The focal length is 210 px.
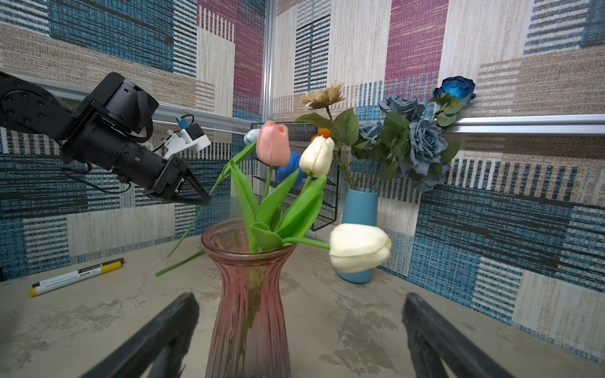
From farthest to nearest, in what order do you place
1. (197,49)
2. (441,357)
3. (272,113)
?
(272,113) > (197,49) > (441,357)

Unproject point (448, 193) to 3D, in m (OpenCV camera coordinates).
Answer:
(0.372, 0.017, 0.531)

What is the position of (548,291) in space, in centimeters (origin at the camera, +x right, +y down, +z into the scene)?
(49.8, 19.7, 42.4)

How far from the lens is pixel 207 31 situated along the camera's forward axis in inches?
28.95

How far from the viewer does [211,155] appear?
0.808m

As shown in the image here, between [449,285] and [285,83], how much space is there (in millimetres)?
827

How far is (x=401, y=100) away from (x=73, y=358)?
27.15 inches

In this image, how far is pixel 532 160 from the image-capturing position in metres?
0.428

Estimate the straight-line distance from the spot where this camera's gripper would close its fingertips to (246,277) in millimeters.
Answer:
112

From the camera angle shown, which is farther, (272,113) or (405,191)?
(272,113)

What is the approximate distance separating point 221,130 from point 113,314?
1.893 feet

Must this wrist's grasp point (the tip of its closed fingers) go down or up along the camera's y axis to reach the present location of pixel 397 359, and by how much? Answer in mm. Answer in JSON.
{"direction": "down", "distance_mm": 212}

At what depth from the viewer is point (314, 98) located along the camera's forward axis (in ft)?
1.456

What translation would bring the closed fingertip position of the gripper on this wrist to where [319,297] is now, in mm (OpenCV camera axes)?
(45, 181, 378)

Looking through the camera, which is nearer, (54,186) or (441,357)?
(441,357)

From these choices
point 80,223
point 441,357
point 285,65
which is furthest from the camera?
point 285,65

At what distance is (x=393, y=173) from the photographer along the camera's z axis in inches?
19.10

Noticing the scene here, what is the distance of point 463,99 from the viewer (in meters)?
0.443

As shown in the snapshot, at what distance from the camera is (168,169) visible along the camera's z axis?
34.1cm

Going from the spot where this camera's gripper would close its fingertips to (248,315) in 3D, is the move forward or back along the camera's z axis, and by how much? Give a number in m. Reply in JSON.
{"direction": "forward", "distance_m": 0.111}

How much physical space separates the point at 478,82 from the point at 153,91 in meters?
0.862

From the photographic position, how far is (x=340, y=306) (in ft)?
1.487

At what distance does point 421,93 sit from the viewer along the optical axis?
54.6 centimetres

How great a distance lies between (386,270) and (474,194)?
0.303 metres

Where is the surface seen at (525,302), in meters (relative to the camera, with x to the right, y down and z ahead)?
(0.475, 0.228, 0.446)

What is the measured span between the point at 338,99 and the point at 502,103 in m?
0.346

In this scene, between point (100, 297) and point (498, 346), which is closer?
point (498, 346)
